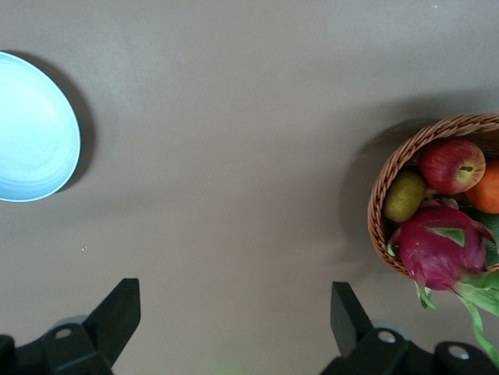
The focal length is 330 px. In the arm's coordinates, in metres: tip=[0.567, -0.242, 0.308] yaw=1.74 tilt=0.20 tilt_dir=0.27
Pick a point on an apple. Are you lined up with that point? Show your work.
Apple: at (452, 162)
Spot straight below the gripper: (244, 158)
Error right in the picture ~ 0.253 m
Error up in the picture ~ 0.008 m
Picture right, in the arm's axes = (cos(yaw), sin(yaw)) = (cos(1.74), sin(1.74)) = (-0.168, 0.986)
Picture up, in the arm's axes = (-sin(yaw), cos(yaw)) = (-0.986, -0.168)
Move = error right * picture right + error up * picture up = 0.253 * (-0.168, 0.986) + 0.008 * (-0.986, -0.168) = (-0.050, 0.248) m
New position = tip + move = (0.567, -0.242) + (-0.050, 0.248) = (0.517, 0.006) m
Length of the move = sqrt((-0.050)**2 + 0.248**2) = 0.253 m
Lined up (within 0.02 m)? 0.253 >= 0.02, so no
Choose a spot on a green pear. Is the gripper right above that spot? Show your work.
Green pear: at (406, 194)
Spot straight below the gripper: (244, 158)
Error right in the picture ~ 0.206 m
Error up in the picture ~ -0.036 m
Picture right, in the arm's axes = (cos(yaw), sin(yaw)) = (cos(1.74), sin(1.74)) = (-0.168, 0.986)
Picture up, in the arm's axes = (-sin(yaw), cos(yaw)) = (-0.986, -0.168)
Move = error right * picture right + error up * picture up = 0.206 * (-0.168, 0.986) + (-0.036) * (-0.986, -0.168) = (0.001, 0.209) m
New position = tip + move = (0.567, -0.242) + (0.001, 0.209) = (0.568, -0.033) m
Length of the move = sqrt(0.001**2 + 0.209**2) = 0.209 m
Lined up (within 0.02 m)? 0.209 >= 0.02, so no
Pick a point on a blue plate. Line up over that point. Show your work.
Blue plate: at (32, 133)
Spot straight below the gripper: (244, 158)
Error right in the picture ~ -0.289 m
Error up in the picture ~ 0.043 m
Picture right, in the arm's axes = (cos(yaw), sin(yaw)) = (cos(1.74), sin(1.74)) = (-0.168, 0.986)
Picture up, in the arm's axes = (-sin(yaw), cos(yaw)) = (-0.986, -0.168)
Move = error right * picture right + error up * picture up = -0.289 * (-0.168, 0.986) + 0.043 * (-0.986, -0.168) = (0.006, -0.292) m
New position = tip + move = (0.567, -0.242) + (0.006, -0.292) = (0.573, -0.534) m
Length of the move = sqrt(0.006**2 + (-0.292)**2) = 0.292 m
Lined up before moving (within 0.02 m)? 0.292 >= 0.02, so no
